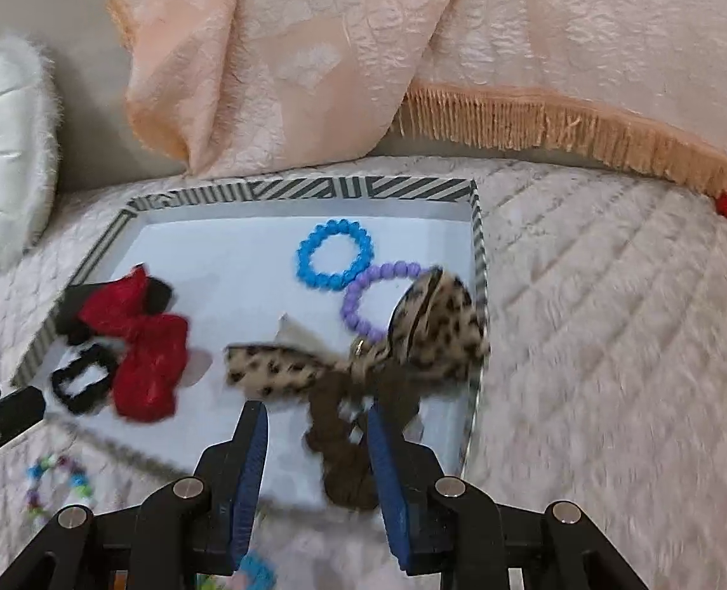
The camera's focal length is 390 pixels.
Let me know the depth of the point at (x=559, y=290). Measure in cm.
24.3 centimetres
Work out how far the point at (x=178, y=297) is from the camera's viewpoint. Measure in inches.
11.3 inches
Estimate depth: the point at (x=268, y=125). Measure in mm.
363 millimetres
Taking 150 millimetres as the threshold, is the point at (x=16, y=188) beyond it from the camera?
Yep
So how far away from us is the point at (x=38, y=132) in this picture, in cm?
34.8 centimetres
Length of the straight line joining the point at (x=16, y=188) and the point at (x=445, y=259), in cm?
52.8 centimetres
